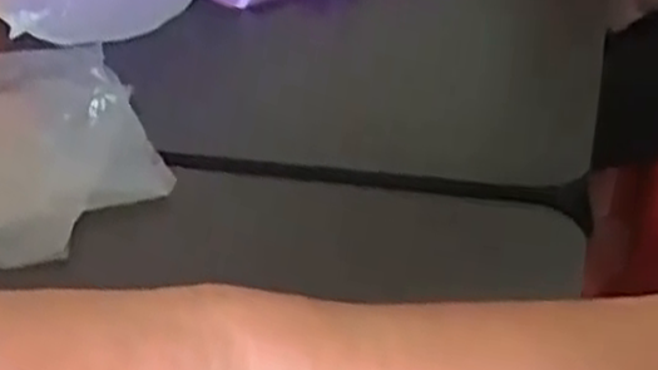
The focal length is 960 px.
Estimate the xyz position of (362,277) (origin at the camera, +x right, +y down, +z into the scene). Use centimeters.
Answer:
(2.0, 5.6, 57.9)

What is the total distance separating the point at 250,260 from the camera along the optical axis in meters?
0.581

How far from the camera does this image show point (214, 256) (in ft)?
1.892

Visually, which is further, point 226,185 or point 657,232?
point 657,232

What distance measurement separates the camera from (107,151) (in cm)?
57.7

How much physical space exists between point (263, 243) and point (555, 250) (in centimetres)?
16.9

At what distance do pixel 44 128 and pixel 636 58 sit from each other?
82.6 centimetres

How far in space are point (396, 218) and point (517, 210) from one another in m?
0.068

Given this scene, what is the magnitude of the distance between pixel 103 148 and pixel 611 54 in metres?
0.787

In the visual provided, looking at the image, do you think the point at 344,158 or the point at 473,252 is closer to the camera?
the point at 473,252

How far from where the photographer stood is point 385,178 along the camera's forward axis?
53.5 centimetres

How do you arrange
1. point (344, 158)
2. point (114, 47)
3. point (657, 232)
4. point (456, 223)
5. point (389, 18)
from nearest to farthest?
1. point (456, 223)
2. point (114, 47)
3. point (389, 18)
4. point (344, 158)
5. point (657, 232)

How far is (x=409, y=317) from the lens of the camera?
0.958 feet

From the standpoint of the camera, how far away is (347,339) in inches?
10.48

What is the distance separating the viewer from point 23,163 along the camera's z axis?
55.2 cm

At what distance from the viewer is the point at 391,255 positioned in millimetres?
566

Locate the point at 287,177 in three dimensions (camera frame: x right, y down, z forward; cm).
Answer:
(-2.4, -0.4, 54.9)

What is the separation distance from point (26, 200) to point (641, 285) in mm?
1087

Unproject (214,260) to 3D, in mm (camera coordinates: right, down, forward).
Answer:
(-69, 45, 576)

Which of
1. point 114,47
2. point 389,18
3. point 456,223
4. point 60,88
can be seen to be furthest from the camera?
point 389,18

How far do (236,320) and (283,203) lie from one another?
1.020ft

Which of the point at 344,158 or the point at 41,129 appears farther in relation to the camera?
the point at 344,158

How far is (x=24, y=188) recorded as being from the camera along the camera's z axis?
0.531 meters
